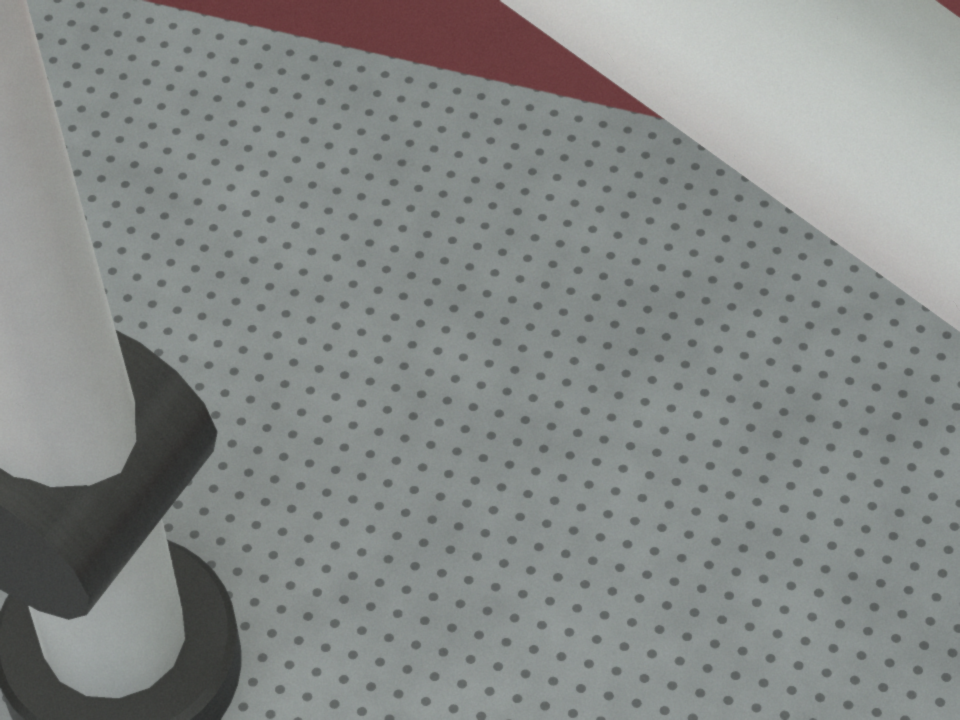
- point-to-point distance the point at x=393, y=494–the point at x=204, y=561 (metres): 0.11
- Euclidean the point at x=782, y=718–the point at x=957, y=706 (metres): 0.09
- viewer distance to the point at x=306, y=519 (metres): 1.51
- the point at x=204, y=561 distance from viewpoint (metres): 1.46
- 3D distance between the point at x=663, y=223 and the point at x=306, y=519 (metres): 0.26
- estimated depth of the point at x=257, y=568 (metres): 1.49
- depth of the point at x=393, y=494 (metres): 1.52
